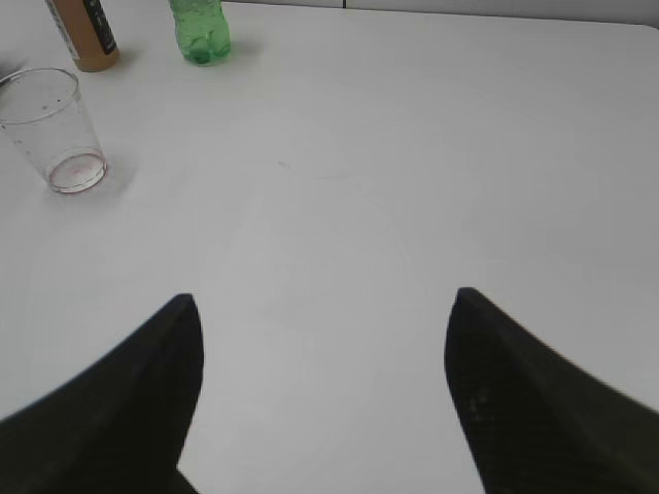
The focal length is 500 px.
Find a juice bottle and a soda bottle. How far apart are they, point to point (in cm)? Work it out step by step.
Juice bottle: at (82, 36), depth ~ 54.6 cm
Soda bottle: at (201, 31), depth ~ 55.1 cm
Gap in the image plane ~ 12.6 cm
Depth gap = 55.1 - 54.6 = 0.5 cm
Total distance = sqrt(gap in the image plane**2 + depth gap**2) = sqrt(12.6**2 + 0.5**2) = 12.6 cm
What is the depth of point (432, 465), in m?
0.306
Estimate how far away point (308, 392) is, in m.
0.336
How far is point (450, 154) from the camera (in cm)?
47.7
